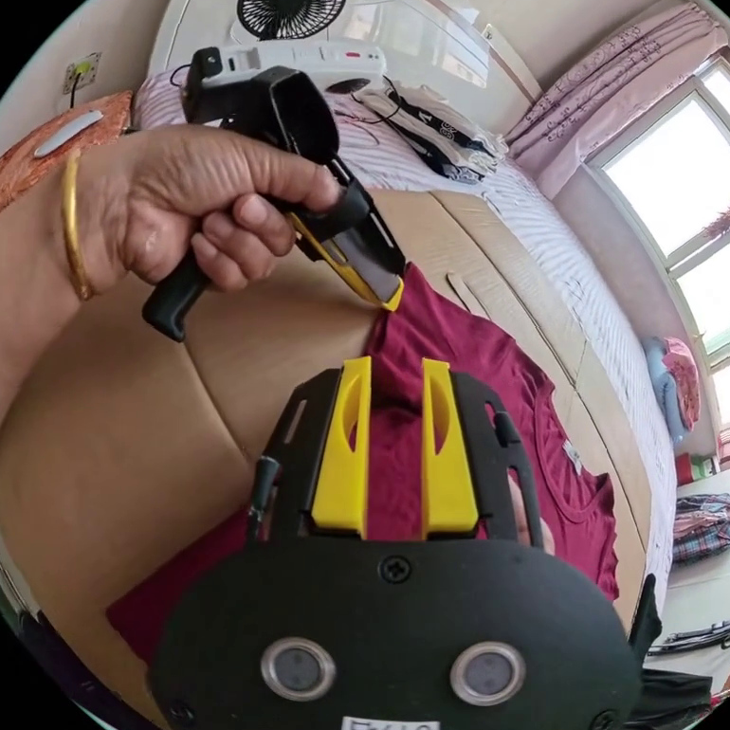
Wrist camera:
1. Measure the spot at pixel (451, 470) to the spot at pixel (183, 445), straight line. Answer in centimetres. Round it. Return JSON.
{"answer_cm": 18}
2. In this picture, how far from the camera is the spot at pixel (451, 470), in centimetres? Round it. Return JSON.
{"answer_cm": 7}
3. Give the range difference of the spot at pixel (553, 267) relative to the spot at pixel (349, 340). Answer in centimetres. Round it. Return JSON.
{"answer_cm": 53}
4. Which of the spot at pixel (316, 307) and the spot at pixel (456, 237) is the camera farther from? Return JSON.
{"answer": "spot at pixel (456, 237)"}
5. Give me the range from the camera to the spot at pixel (229, 427). Answer in centimetres. Round it. Return JSON.
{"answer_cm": 18}
6. What's the z-distance of the spot at pixel (183, 445) from the camera, in centimetres? Round it. Return JSON.
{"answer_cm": 16}
